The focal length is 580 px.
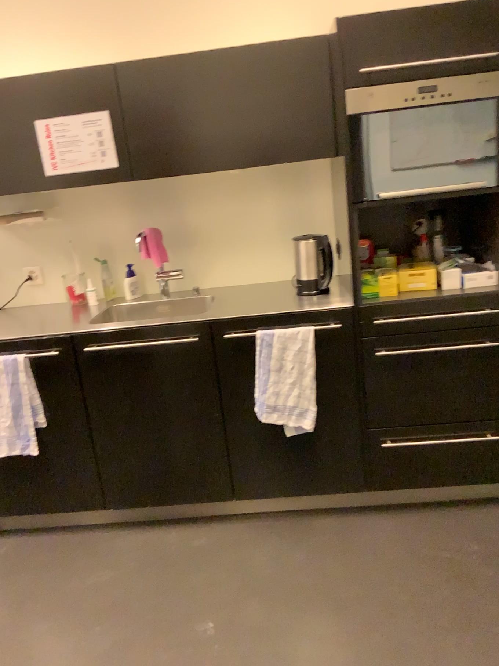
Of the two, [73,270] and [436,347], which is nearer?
[436,347]

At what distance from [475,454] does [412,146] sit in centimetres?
122

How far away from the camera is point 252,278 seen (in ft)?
9.18

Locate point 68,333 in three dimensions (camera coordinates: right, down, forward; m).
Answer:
(-0.72, 0.00, 2.34)

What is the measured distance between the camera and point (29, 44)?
2561 millimetres

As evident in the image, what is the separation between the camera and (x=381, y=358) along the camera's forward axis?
2238 mm

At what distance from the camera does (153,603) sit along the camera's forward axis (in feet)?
6.76

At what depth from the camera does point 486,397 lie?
226 cm

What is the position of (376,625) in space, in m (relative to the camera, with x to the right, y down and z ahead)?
(0.40, 0.92, 1.86)

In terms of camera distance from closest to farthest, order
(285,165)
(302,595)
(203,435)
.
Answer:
(302,595), (203,435), (285,165)

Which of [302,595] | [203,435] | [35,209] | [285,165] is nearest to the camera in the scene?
[302,595]

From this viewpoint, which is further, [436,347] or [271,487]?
[271,487]

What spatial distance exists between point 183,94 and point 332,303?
39.4 inches

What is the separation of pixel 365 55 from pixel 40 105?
1.27 metres

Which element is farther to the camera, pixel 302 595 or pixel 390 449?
pixel 390 449

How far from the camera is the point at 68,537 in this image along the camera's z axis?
8.21 ft

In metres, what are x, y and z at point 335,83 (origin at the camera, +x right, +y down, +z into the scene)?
(0.30, -0.86, 2.00)

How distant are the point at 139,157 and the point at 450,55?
1.21m

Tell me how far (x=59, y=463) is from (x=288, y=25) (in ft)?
6.87

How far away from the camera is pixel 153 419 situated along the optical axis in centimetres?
237

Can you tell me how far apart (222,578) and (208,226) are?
1.52 metres

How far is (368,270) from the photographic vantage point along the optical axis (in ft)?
8.08

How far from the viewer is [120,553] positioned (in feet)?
7.71
